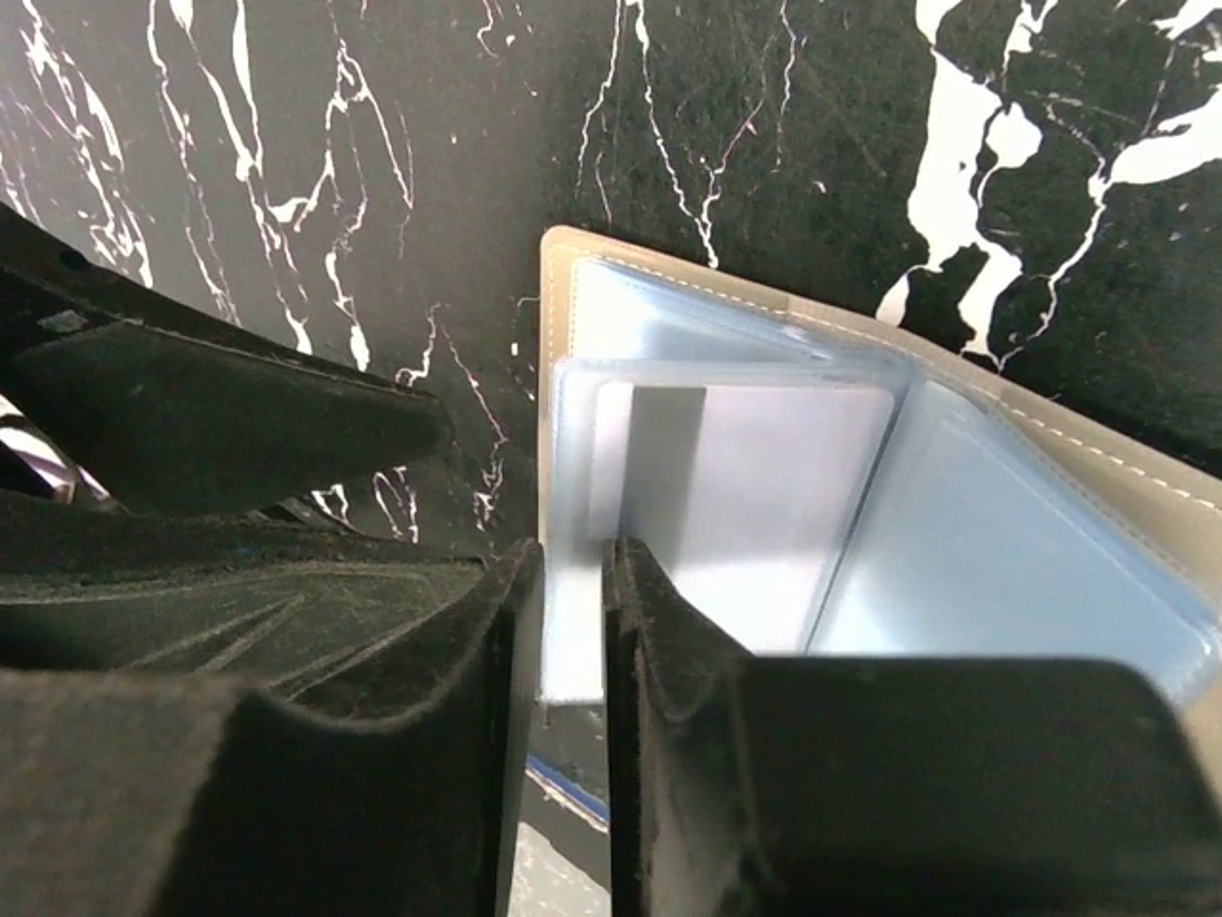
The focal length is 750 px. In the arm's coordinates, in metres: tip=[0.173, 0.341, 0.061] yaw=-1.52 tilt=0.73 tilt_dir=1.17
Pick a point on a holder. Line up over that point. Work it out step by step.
Holder: at (764, 497)
Where the gripper would land: (578, 544)
Offset right in the picture ≈ 0.026 m
Offset up in the picture ≈ 0.008 m
Picture right, in the arm's axes = (cos(yaw), sin(yaw)) = (cos(-1.52), sin(-1.52)) = (0.051, -0.999)
Picture up, in the arm's axes = (-sin(yaw), cos(yaw)) = (0.999, 0.051)
Move = offset right × picture right + offset up × picture up = 0.026 × (0.051, -0.999) + 0.008 × (0.999, 0.051) = (0.009, -0.026) m
New position = tip + move = (0.173, 0.341) + (0.009, -0.026) = (0.182, 0.315) m
Length of the move = √(0.009² + (-0.026)²) = 0.028 m
Already lined up (within 0.02 m)? 0.028 ≥ 0.02, so no
